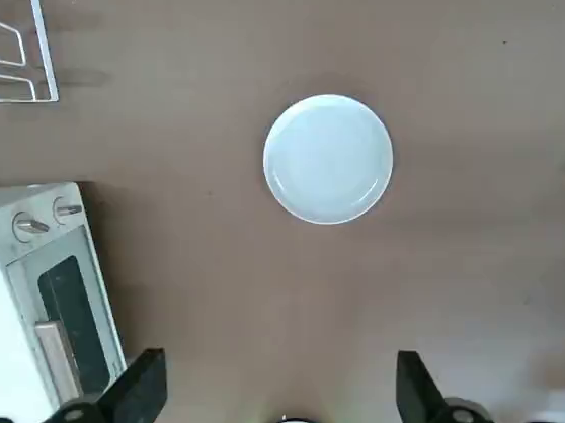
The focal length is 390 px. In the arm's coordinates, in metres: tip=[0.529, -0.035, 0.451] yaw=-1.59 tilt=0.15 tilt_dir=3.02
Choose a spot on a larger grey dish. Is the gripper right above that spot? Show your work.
Larger grey dish: at (328, 158)
Going straight down, the gripper lands at: (308, 182)
Error right in the picture ≈ 0.029 m
Error up in the picture ≈ 0.035 m
Picture right, in the arm's axes = (cos(yaw), sin(yaw)) = (cos(-1.59), sin(-1.59)) = (-0.019, -1.000)
Picture up, in the arm's axes = (-sin(yaw), cos(yaw)) = (1.000, -0.019)
Move = error right × picture right + error up × picture up = 0.029 × (-0.019, -1.000) + 0.035 × (1.000, -0.019) = (0.034, -0.030) m
Target = tip + move = (0.529, -0.035) + (0.034, -0.030) = (0.563, -0.065) m
Distance to move = √(0.034² + (-0.030)²) = 0.045 m
Lined up (within 0.02 m)? 0.045 ≥ 0.02, so no
